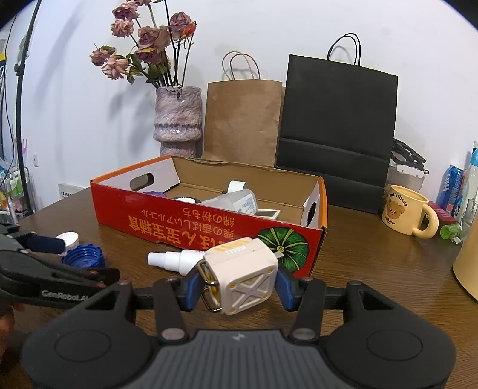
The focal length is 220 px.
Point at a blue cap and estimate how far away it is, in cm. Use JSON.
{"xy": [85, 255], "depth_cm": 21.6}
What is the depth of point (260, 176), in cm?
43.2
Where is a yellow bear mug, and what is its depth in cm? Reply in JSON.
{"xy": [405, 208], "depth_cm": 34.7}
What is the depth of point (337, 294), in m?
0.090
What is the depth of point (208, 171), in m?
0.464
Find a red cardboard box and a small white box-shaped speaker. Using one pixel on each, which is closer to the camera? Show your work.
Red cardboard box: pixel (151, 217), depth ≈ 25.9 cm
Small white box-shaped speaker: pixel (243, 266), depth ≈ 12.3 cm
Depths: 12.3 < 25.9
Closer to the camera: small white box-shaped speaker
